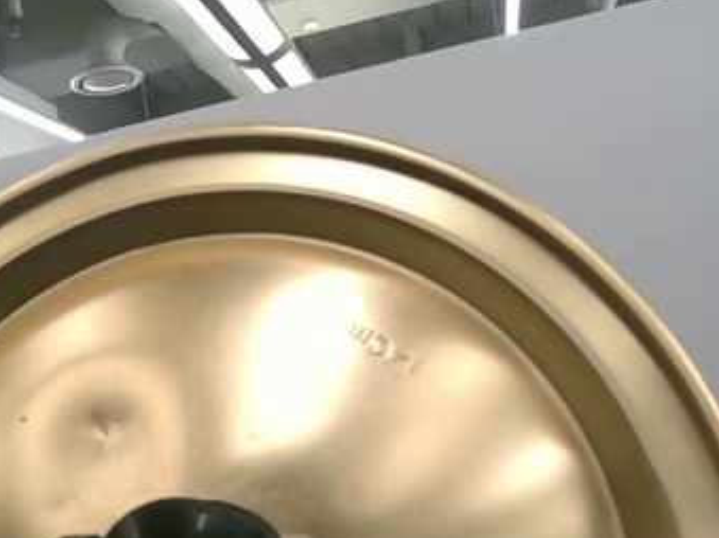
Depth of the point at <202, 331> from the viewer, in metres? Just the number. 0.15
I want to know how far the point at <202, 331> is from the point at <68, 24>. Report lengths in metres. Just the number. 3.87
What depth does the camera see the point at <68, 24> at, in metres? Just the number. 3.64
